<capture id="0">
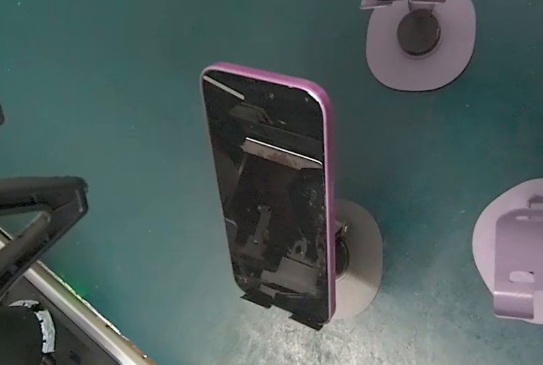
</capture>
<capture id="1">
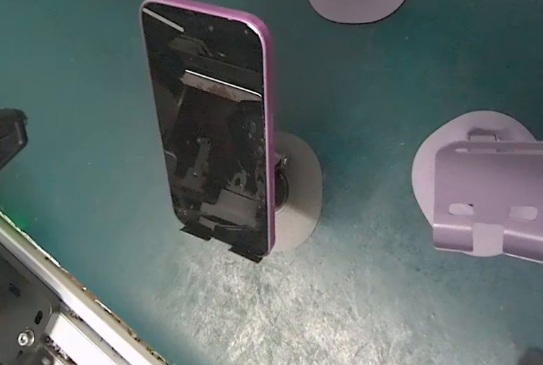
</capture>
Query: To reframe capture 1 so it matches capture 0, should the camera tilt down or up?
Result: up
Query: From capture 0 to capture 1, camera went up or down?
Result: down
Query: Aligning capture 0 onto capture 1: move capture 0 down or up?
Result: up
